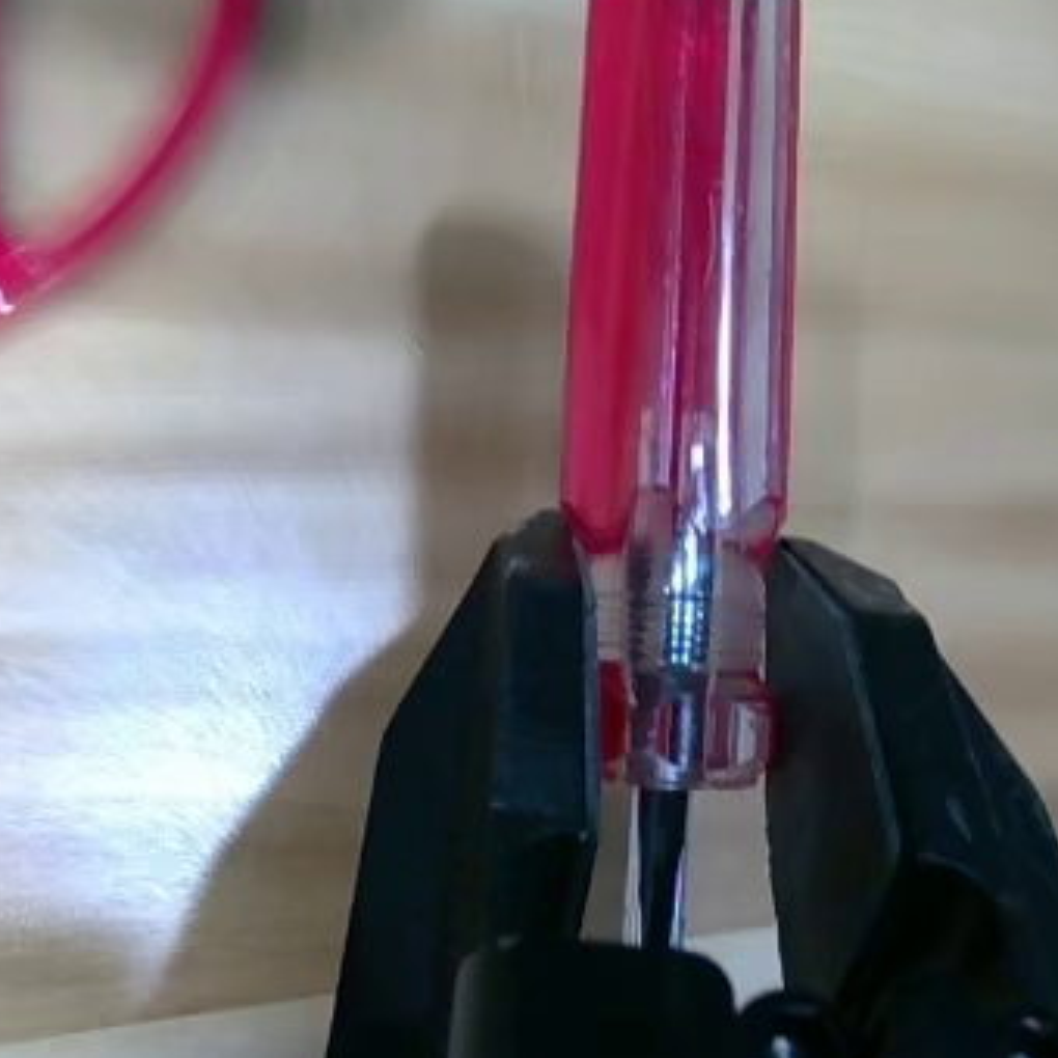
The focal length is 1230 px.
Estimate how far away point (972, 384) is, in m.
0.183
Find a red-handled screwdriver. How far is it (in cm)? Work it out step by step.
Position in the image: (676, 418)
Edges: (568, 420), (789, 429)
Span in pixels = √((789 - 568)² + (429 - 420)²) = 221 px
Physical span ≈ 2.1 cm
Distance = focal length · physical span / span in pixels = 1230 · 2.1 / 221 = 11.7 cm
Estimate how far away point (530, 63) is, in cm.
18.1
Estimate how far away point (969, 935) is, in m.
0.078
